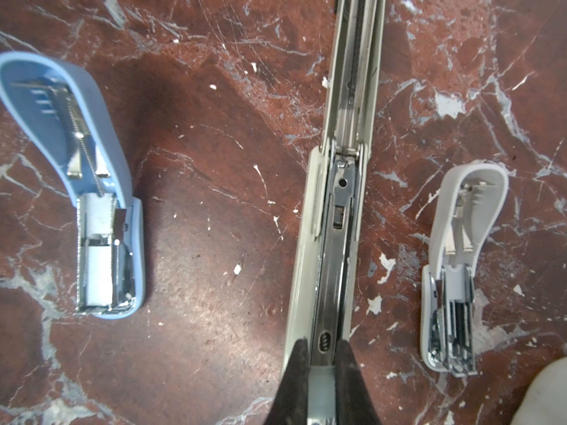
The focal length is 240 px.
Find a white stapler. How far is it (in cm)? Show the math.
Pixel: (458, 265)
Edges: (440, 371), (477, 163)
Apparent span = sqrt((477 - 440)^2 + (371 - 163)^2) = 211 px
Real span: about 11.3 cm
Distance = focal length * real span / apparent span = 240 * 11.3 / 211 = 12.9 cm
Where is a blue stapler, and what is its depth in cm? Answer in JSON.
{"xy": [79, 184], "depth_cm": 11.1}
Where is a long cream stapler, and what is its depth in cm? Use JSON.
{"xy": [333, 206], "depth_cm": 11.6}
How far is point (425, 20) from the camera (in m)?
0.150
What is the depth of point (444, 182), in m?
0.120
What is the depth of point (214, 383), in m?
0.134
